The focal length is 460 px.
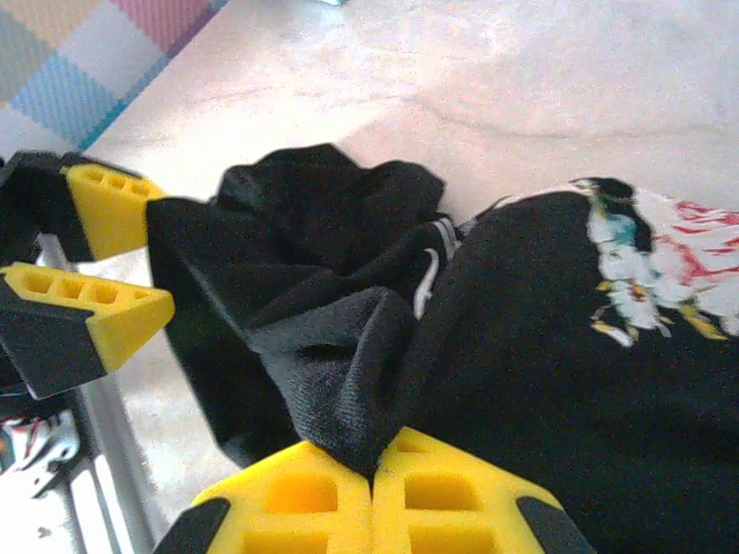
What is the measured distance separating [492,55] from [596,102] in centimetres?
9.2

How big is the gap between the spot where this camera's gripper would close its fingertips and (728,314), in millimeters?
176

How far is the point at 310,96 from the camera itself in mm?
419

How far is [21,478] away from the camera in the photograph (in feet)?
1.309

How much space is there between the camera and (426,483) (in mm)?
70

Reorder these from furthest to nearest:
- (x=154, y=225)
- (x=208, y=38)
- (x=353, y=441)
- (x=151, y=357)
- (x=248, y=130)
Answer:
(x=208, y=38) > (x=248, y=130) > (x=151, y=357) > (x=154, y=225) > (x=353, y=441)

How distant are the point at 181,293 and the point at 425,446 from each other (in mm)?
178

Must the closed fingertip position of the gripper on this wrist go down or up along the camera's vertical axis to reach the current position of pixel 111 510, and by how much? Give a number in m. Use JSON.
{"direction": "down", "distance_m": 0.144}

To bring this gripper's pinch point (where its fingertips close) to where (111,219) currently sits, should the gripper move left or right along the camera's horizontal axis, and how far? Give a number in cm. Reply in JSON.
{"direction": "left", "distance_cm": 14.2}

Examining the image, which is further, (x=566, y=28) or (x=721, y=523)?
(x=566, y=28)

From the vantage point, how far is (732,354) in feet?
0.595

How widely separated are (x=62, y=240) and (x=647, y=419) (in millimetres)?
305

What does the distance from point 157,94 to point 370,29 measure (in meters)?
0.282

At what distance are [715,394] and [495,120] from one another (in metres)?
0.220

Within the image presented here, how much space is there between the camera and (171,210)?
23.1 centimetres

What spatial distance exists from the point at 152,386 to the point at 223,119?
27.0 cm

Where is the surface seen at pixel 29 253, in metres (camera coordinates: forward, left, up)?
(0.227, 0.169, 0.013)

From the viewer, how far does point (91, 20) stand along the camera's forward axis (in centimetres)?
53.1

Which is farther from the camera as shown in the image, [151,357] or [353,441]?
[151,357]

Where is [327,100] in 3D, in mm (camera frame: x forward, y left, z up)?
(406, 33, 159)

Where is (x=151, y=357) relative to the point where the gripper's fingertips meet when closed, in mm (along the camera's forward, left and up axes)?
(294, 183, -32)

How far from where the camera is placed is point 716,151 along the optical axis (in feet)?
0.830

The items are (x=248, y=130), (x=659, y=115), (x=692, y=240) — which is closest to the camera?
(x=692, y=240)

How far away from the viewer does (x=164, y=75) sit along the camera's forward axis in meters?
0.549

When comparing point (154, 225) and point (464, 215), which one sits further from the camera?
point (464, 215)

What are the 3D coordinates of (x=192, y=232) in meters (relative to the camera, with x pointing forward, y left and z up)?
(0.225, 0.086, 0.023)

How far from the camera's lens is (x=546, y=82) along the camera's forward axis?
0.316m
